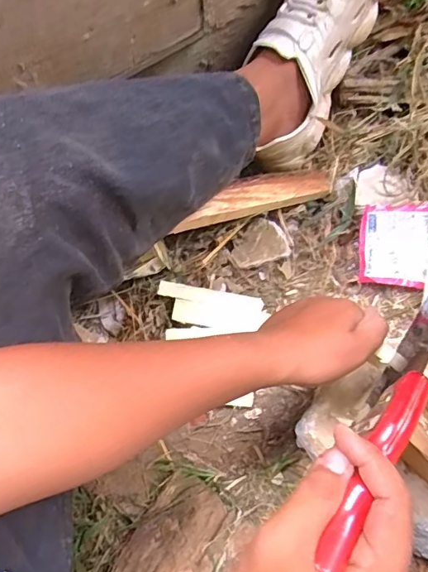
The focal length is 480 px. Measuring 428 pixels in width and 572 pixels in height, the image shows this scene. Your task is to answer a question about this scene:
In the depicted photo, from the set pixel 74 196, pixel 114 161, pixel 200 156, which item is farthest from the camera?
pixel 200 156

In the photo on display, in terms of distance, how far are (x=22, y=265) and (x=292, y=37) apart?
1.410 ft

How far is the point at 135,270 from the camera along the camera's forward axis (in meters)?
0.59

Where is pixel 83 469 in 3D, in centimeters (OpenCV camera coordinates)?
(-7.6, 10.7, 27.4)

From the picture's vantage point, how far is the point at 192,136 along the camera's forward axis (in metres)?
0.46

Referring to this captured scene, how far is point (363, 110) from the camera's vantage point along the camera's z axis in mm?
668

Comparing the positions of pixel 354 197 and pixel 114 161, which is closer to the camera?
pixel 114 161

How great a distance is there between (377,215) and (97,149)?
38.8cm

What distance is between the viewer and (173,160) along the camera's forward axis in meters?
0.44

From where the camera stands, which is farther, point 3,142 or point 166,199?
point 166,199

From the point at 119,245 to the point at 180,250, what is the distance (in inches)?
8.08

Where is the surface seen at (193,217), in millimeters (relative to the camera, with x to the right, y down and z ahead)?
(-24, -80, 571)

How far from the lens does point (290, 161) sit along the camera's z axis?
661 millimetres

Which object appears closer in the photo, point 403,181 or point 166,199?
point 166,199

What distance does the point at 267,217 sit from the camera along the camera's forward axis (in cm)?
63.5

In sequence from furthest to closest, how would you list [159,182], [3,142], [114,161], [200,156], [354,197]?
[354,197] > [200,156] > [159,182] > [114,161] > [3,142]

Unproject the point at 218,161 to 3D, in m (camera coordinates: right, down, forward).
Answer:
(0.004, -0.127, 0.507)

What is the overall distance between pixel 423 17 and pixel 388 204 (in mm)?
266

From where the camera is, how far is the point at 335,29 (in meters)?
0.58

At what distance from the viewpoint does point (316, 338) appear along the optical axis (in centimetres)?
39.0

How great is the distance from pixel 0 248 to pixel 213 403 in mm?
179

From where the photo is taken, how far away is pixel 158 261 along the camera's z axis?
0.59 meters

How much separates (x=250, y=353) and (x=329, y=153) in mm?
401
